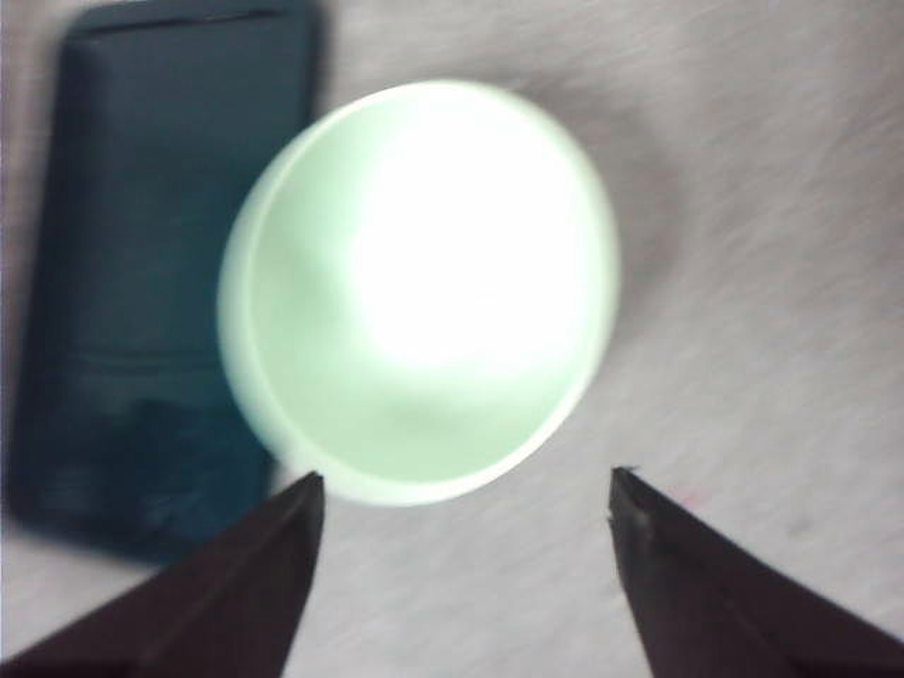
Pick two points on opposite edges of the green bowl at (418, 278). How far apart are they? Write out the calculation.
True span ≈ 13.9 cm
Opposite edges: (418, 84), (418, 502)
Apparent span = 502 - 84 = 418 px
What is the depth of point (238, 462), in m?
0.287
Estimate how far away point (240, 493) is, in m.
0.285
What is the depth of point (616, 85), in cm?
25.0
